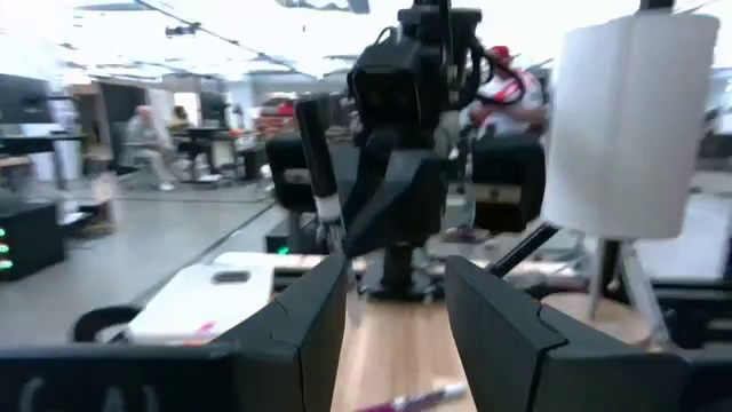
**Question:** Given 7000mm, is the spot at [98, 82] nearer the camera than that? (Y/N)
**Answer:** Y

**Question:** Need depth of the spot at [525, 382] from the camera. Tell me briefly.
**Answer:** The distance from the camera to the spot at [525, 382] is 64mm.

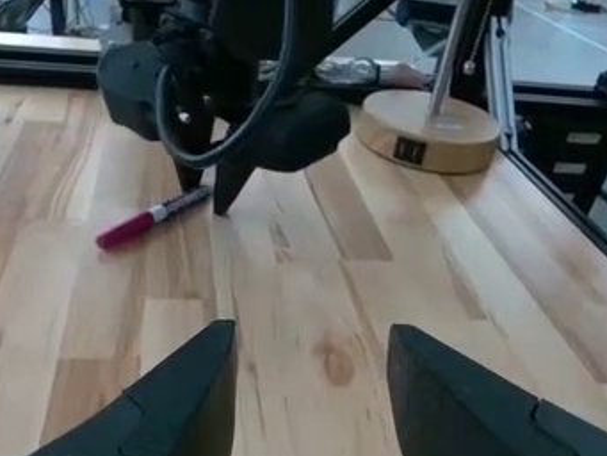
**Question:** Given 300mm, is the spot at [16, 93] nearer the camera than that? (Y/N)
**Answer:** N

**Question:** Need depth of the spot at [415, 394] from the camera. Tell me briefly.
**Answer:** The distance from the camera to the spot at [415, 394] is 91mm.

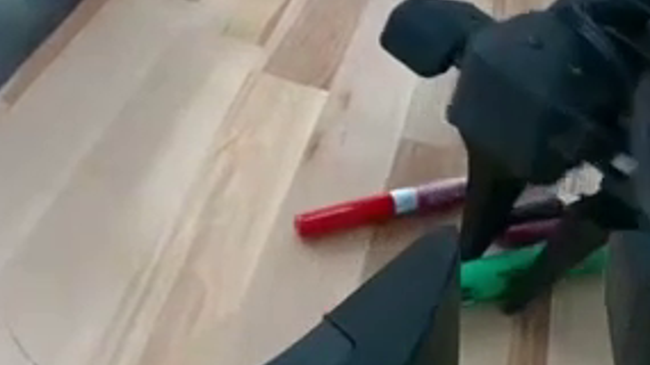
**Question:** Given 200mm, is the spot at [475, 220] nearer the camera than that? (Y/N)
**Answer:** N

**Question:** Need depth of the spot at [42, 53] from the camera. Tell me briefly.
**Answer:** The distance from the camera to the spot at [42, 53] is 409mm.

